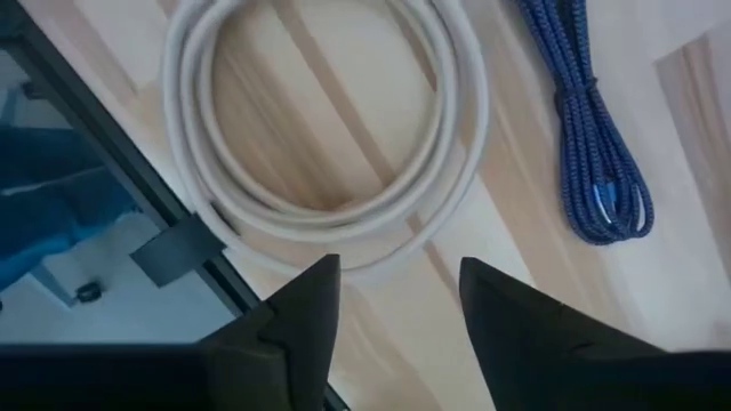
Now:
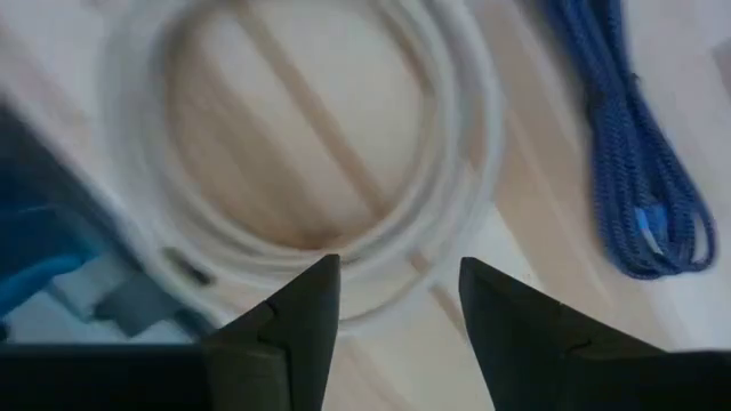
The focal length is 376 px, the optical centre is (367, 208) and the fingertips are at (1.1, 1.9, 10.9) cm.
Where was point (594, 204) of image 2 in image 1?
[560, 181]
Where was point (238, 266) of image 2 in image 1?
[265, 220]
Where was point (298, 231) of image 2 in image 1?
[317, 193]
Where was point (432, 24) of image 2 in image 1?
[437, 26]
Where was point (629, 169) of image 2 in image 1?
[589, 153]
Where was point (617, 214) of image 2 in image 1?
[578, 189]
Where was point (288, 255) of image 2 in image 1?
[306, 214]
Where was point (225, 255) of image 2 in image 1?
[256, 211]
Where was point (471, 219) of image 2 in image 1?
[459, 188]
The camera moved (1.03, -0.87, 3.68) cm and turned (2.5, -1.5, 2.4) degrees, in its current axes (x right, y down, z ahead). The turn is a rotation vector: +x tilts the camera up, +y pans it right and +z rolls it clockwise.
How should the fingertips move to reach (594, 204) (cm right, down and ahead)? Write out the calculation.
Same point in image 1: (560, 181)
Lens distortion: small
Corrected for the turn = (560, 181) rotated by (-2.5, 1.5, -2.4) degrees = (571, 189)
Disparity in x = 571 − 594 = -23 px
Pixels from centre = 571 − 367 = 204 px
Depth = (focal length × move right − pixels from centre × move ahead) / disparity = (376 × 1.03 − 204 × 3.68) / (-23) = (387.28 − 750.72) / (-23) = -363.44 / (-23) = 15.8 cm
Right of the camera = (x − centre x) × depth / focal length = (594 − 367) × 15.8 / 376 = 9.5 cm
Down from the camera = (y − centre y) × depth / focal length = (204 − 208) × 15.8 / 376 = -0.2 cm
Offset = (right, down, depth) − fingertips = (9.5, -0.2, 15.8) − (1.1, 1.9, 10.9) = (8.4, -2.1, 4.9) cm
Would closing now pinch that exact spot? no
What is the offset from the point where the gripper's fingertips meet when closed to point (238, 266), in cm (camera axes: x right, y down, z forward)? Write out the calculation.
Same point in image 1: (265, 220)
Lens distortion: small
Corrected for the turn = (265, 220) rotated by (-2.5, 1.5, -2.4) degrees = (276, 240)
Disparity in x = 276 − 238 = 38 px
Pixels from centre = 276 − 367 = -91 px
Depth = (focal length × move right − pixels from centre × move ahead) / disparity = (376 × 1.03 − (-91) × 3.68) / 38 = (387.28 − (-334.88)) / 38 = 722.16 / 38 = 19.0 cm
Right of the camera = (x − centre x) × depth / focal length = (238 − 367) × 19.0 / 376 = -6.5 cm
Down from the camera = (y − centre y) × depth / focal length = (266 − 208) × 19.0 / 376 = 2.9 cm
Offset = (right, down, depth) − fingertips = (-6.5, 2.9, 19.0) − (1.1, 1.9, 10.9) = (-7.6, 1.0, 8.1) cm
Would closing now pinch that exact spot? no
